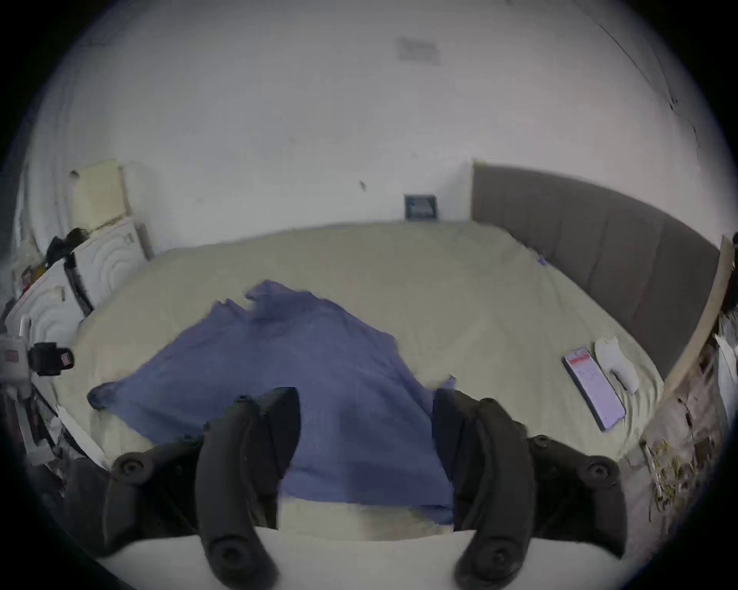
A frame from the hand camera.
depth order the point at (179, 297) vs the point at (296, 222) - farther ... The point at (296, 222)
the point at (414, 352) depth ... 338 mm
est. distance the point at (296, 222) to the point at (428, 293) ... 920 mm
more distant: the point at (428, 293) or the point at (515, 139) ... The point at (515, 139)
